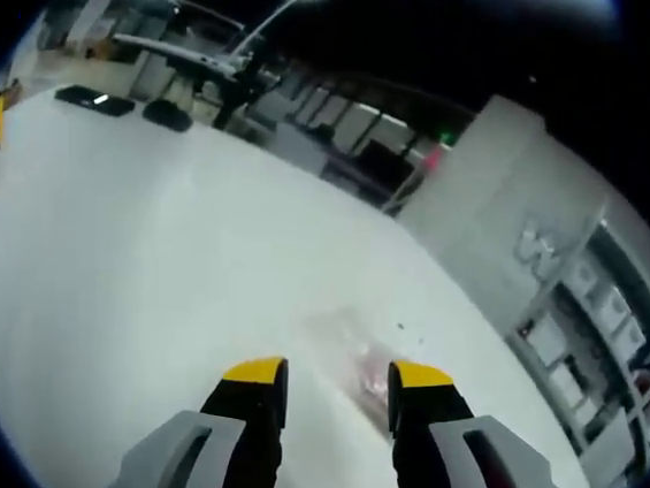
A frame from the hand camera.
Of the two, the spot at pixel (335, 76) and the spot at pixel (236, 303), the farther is the spot at pixel (335, 76).
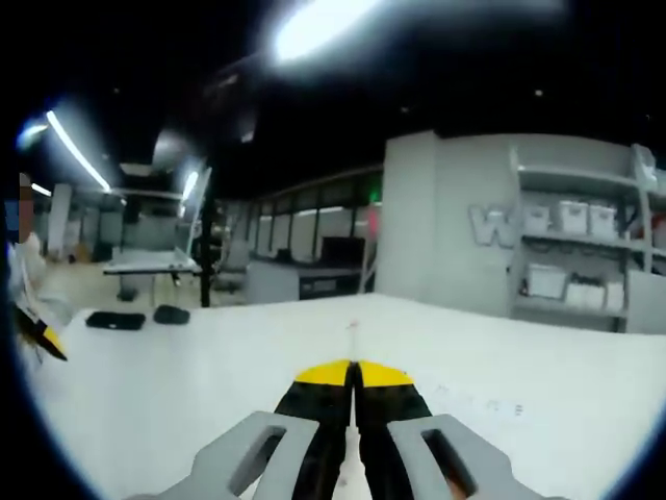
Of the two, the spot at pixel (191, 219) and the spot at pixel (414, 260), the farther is the spot at pixel (414, 260).
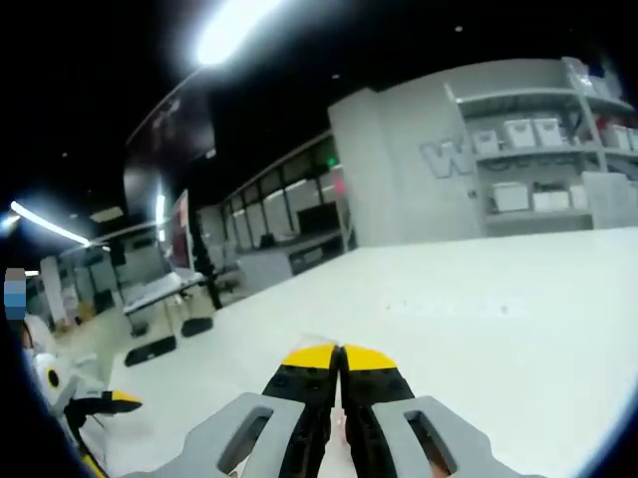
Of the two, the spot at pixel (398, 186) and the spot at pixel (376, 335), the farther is the spot at pixel (398, 186).
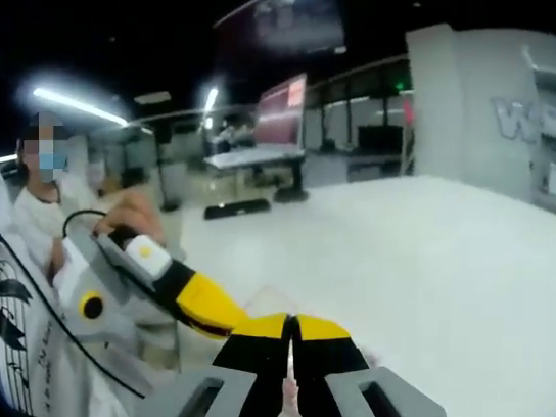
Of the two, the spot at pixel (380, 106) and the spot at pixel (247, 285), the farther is the spot at pixel (380, 106).
